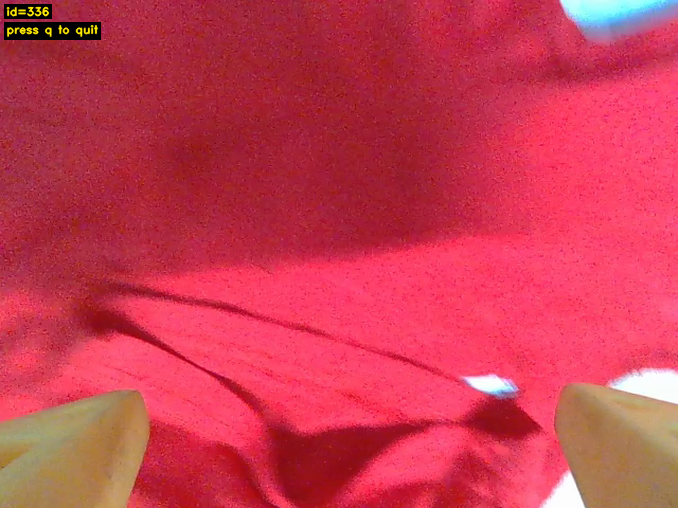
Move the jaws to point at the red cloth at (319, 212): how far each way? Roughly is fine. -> 10 millimetres to the left; 23 millimetres up.
